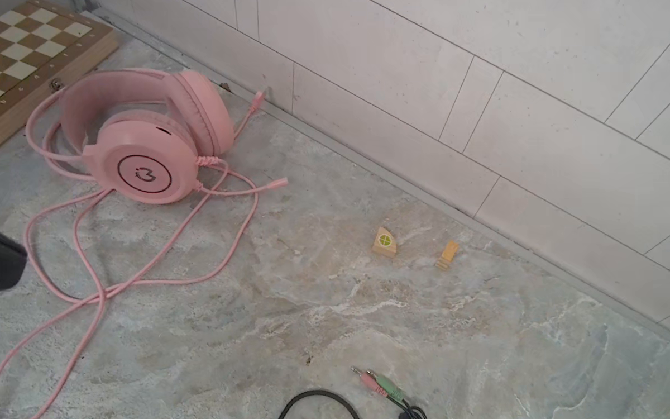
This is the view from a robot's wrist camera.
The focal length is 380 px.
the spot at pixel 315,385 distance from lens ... 15.4 inches
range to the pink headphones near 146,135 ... 17.0 inches
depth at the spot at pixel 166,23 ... 26.7 inches
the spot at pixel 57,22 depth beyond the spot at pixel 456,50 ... 7.2 inches
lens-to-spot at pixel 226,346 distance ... 16.0 inches
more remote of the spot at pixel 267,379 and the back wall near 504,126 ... the back wall near 504,126
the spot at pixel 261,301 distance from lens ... 17.3 inches
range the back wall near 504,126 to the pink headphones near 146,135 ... 16.1 inches
